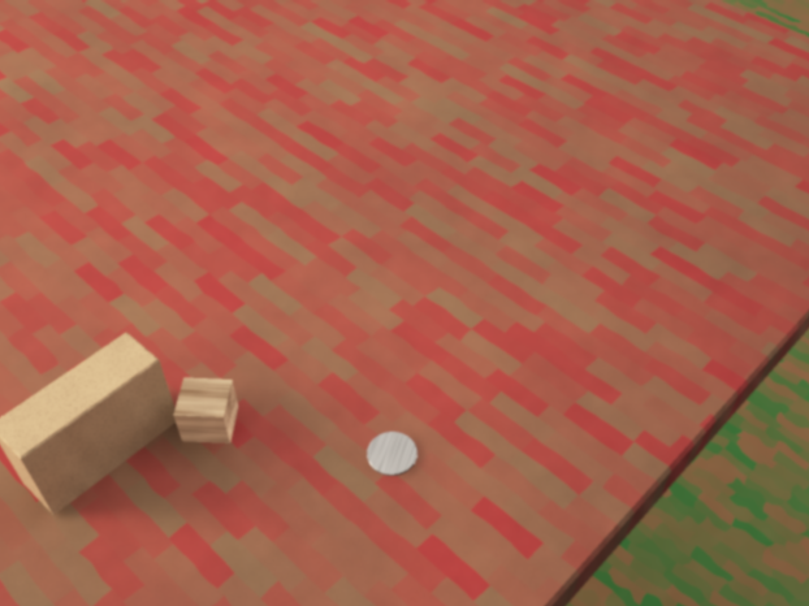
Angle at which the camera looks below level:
48°
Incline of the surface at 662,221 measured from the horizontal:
0°
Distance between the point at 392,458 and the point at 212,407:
8.9 centimetres
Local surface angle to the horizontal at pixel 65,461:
90°
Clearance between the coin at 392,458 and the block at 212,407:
6.8 centimetres
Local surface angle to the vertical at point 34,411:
90°
